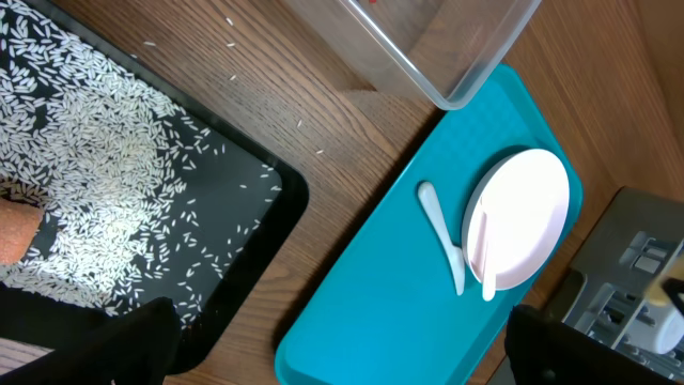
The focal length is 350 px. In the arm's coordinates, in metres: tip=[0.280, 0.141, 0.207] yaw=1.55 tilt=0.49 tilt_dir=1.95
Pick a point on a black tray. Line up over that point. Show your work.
Black tray: pixel (48, 322)
Where the gripper would land: (224, 170)
Error right in the picture ≈ -0.126 m
Error up in the picture ≈ -0.094 m
Picture right, in the arm's axes = (cos(yaw), sin(yaw)) = (cos(1.55), sin(1.55)) = (0.021, 1.000)
Picture up, in the arm's axes = (-sin(yaw), cos(yaw)) = (-1.000, 0.021)
Move = error right * picture right + error up * picture up = -0.126 * (0.021, 1.000) + (-0.094) * (-1.000, 0.021) = (0.091, -0.128) m
Goal = tip + move = (0.280, 0.141) + (0.091, -0.128) = (0.371, 0.013) m
Distance to move = sqrt(0.091^2 + (-0.128)^2) = 0.157 m
Lined up before moving (within 0.02 m)? 0.157 >= 0.02, so no
